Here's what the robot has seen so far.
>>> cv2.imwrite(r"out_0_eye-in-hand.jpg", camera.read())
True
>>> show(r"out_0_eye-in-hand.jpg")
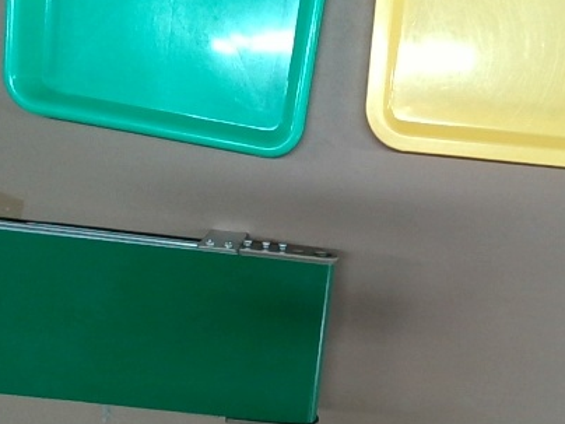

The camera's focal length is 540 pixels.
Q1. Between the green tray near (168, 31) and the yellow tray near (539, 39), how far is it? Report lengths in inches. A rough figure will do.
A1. 13 in

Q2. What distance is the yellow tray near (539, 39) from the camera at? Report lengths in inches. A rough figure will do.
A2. 18 in

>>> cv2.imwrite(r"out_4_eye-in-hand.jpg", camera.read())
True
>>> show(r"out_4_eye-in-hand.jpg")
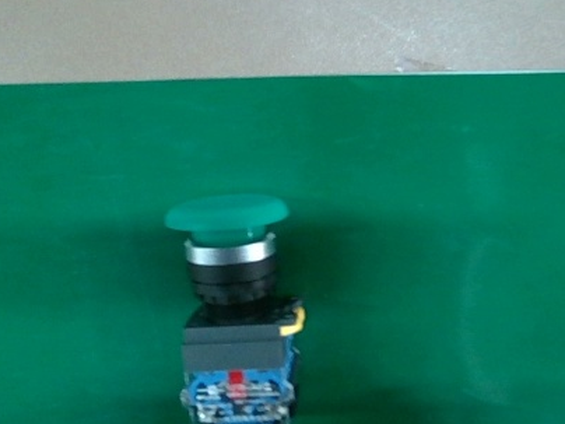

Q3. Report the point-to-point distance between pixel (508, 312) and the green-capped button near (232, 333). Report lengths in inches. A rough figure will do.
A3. 4 in

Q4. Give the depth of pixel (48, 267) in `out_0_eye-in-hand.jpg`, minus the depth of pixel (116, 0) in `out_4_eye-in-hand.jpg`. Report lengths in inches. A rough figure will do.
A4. 8 in

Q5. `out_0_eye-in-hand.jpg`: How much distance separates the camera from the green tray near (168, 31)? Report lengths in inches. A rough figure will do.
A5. 19 in

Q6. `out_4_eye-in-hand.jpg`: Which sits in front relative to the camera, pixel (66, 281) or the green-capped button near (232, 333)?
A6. the green-capped button near (232, 333)

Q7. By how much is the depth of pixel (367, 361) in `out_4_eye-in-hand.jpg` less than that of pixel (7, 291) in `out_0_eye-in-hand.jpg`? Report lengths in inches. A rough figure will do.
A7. 11 in

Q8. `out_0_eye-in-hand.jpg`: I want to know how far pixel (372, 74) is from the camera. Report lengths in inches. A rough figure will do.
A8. 18 in

